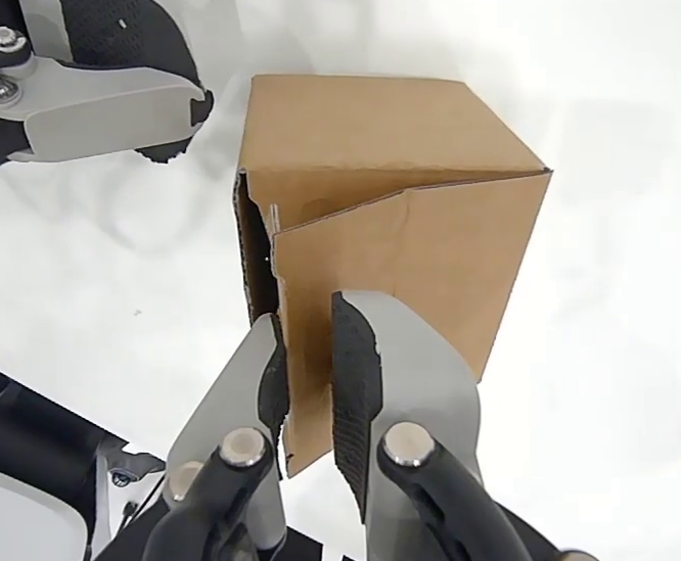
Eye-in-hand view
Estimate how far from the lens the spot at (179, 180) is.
23.1 centimeters.
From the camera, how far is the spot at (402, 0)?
17.7 centimeters.
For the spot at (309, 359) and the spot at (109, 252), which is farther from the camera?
The spot at (109, 252).
